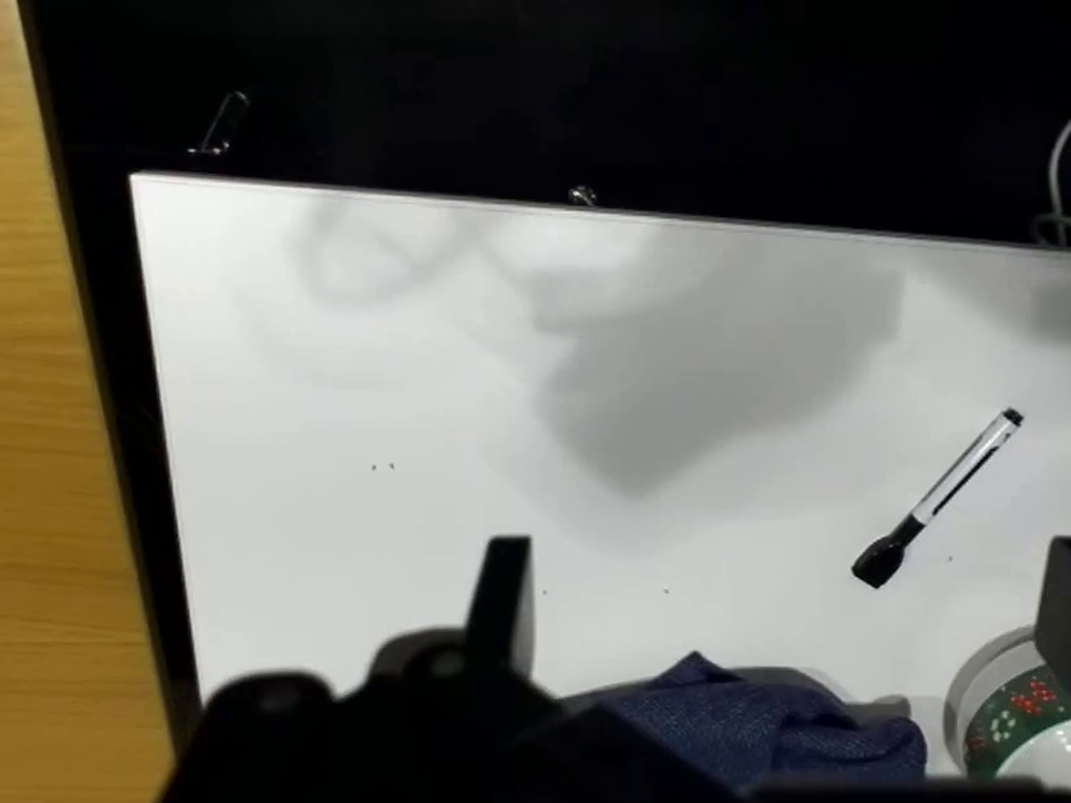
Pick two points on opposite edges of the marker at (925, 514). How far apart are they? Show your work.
True span ≈ 12.1 cm
Endpoints: (862, 580), (1021, 416)
Span in the image = √((1021 − 862)² + (580 − 416)²) = 228 px
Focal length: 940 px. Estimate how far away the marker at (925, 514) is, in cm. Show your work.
Depth = focal length × true span ÷ span in the image = 940 × 12.1 ÷ 228 = 49.9 cm
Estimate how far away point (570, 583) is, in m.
0.55
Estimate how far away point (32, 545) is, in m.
0.56
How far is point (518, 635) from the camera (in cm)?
13.0
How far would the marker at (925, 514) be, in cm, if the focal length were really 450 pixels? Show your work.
Depth = focal length × true span ÷ span in the image = 450 × 12.1 ÷ 228 = 23.9 cm
